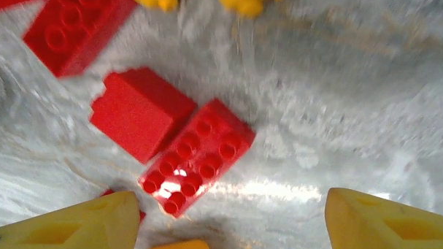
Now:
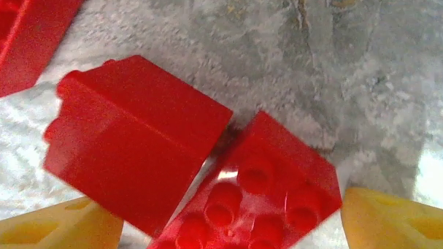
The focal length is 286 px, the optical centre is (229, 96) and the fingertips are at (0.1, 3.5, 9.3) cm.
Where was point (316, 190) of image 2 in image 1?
[236, 138]
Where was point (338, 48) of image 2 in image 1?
[257, 64]
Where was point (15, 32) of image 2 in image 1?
[85, 43]
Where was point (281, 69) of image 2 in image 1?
[227, 74]
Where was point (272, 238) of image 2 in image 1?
[212, 164]
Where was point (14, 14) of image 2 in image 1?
[86, 33]
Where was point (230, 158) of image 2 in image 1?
[193, 119]
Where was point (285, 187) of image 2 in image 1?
[221, 136]
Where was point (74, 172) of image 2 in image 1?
[107, 127]
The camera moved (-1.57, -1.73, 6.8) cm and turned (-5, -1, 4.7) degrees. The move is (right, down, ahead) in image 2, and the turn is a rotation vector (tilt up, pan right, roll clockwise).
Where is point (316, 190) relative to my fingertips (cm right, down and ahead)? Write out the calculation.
Match in image 1: (236, 138)
Lens distortion: small
With the camera's turn undone = (236, 138) rotated by (5, 1, -4.7) degrees = (243, 112)
Parallax in y = 112 − 190 = -78 px
Pixels from centre = 112 − 96 = 16 px
Depth = (focal length × move down − pixels from centre × move ahead) ÷ parallax = (286 × (-1.73) − 16 × 6.8) ÷ (-78) = (-494.78 − 108.8) ÷ (-78) = -603.58 ÷ (-78) = 7.7 cm
Right of the camera = (x − centre x) × depth ÷ focal length = (316 − 229) × 7.7 ÷ 286 = 2.3 cm
Down from the camera = (y − centre y) × depth ÷ focal length = (190 − 96) × 7.7 ÷ 286 = 2.5 cm
From the fingertips = (right, down, depth) − fingertips = (2.3, 2.5, 7.7) − (0.1, 3.5, 9.3) = (2.2, -1.0, -1.6) cm
Would closing now pinch that exact spot? maybe
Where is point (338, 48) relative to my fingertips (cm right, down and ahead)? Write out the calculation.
Match in image 1: (257, 64)
Lens distortion: small
With the camera's turn undone = (257, 64) rotated by (5, 1, -4.7) degrees = (259, 36)
Parallax in x = 259 − 338 = -79 px
Pixels from centre = 259 − 229 = 30 px
Depth = (focal length × move right − pixels from centre × move ahead) ÷ parallax = (286 × (-1.57) − 30 × 6.8) ÷ (-79) = (-449.02 − 204) ÷ (-79) = -653.02 ÷ (-79) = 8.3 cm
Right of the camera = (x − centre x) × depth ÷ focal length = (338 − 229) × 8.3 ÷ 286 = 3.2 cm
Down from the camera = (y − centre y) × depth ÷ focal length = (48 − 96) × 8.3 ÷ 286 = -1.4 cm
From the fingertips = (right, down, depth) − fingertips = (3.2, -1.4, 8.3) − (0.1, 3.5, 9.3) = (3.1, -4.9, -1.0) cm
Would closing now pinch that exact spot? no
